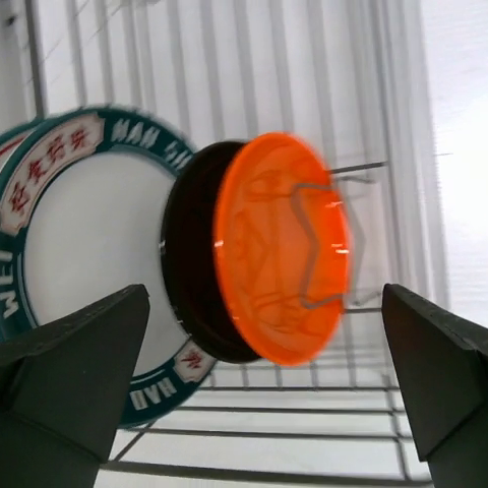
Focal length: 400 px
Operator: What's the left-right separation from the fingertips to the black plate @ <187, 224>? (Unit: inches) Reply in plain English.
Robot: Close to 1.8 in left.
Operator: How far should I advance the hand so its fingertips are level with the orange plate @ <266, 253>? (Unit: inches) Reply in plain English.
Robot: Around 2.7 in to go.
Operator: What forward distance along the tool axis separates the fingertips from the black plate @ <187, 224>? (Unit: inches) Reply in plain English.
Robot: Roughly 2.9 in.
